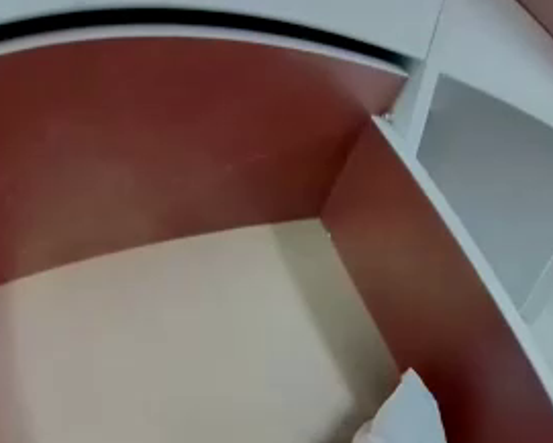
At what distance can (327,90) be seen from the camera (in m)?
0.171

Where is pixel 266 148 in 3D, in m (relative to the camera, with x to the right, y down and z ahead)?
(-0.006, -0.042, 0.191)

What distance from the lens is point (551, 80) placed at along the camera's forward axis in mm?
226

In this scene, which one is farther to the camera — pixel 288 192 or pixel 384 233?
pixel 288 192

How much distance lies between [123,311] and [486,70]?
0.285m

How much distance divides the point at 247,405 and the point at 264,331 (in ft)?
0.147

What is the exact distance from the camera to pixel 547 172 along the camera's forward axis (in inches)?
18.08

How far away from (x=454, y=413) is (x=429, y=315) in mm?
63

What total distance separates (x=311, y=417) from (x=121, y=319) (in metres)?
0.119

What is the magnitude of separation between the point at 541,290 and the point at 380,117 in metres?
0.922

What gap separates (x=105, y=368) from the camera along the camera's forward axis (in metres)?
0.150

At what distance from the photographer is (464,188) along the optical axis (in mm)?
649

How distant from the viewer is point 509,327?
0.107 m

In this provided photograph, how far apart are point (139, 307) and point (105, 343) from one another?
1.10 inches

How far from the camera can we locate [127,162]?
0.165 meters

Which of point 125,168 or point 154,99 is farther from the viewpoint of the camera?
point 125,168

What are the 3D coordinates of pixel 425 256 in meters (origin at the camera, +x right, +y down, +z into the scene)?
(0.080, 0.016, 0.155)

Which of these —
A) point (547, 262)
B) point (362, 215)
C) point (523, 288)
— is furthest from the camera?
point (523, 288)

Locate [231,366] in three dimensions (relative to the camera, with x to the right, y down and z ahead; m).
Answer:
(-0.028, 0.077, 0.162)

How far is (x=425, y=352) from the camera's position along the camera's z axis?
15.4 cm

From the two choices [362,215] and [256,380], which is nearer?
[256,380]

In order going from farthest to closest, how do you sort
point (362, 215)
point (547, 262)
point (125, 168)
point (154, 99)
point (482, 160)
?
point (482, 160) → point (547, 262) → point (362, 215) → point (125, 168) → point (154, 99)

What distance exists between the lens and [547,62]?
0.687 ft
